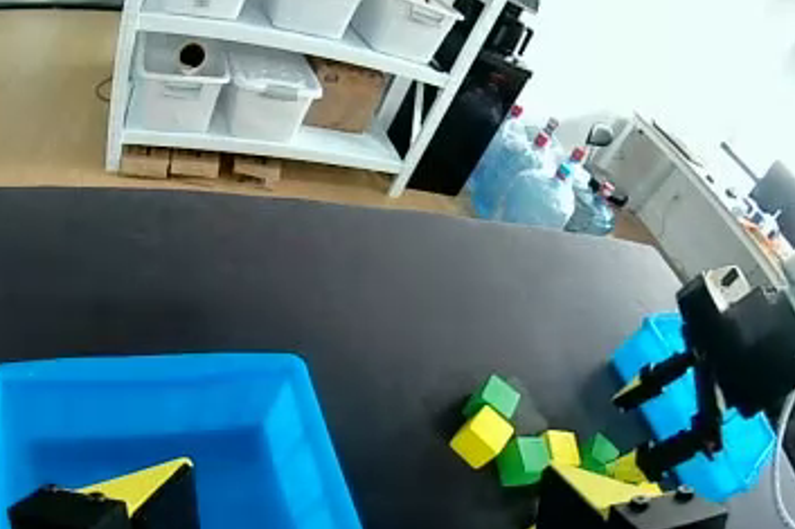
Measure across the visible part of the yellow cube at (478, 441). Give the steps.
True size ≈ 4.3 cm
Edges: (462, 458), (504, 416)
Size in the image = √((504 - 462)² + (458 - 416)²) = 59 px
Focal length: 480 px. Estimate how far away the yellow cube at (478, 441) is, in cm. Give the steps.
Depth = focal length · true size / size in the image = 480 · 4.3 / 59 = 35.0 cm
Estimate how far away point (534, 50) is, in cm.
224.4
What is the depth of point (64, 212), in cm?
33.0
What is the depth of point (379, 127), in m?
1.92
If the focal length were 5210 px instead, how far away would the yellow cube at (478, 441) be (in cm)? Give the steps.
Depth = focal length · true size / size in the image = 5210 · 4.3 / 59 = 379.7 cm
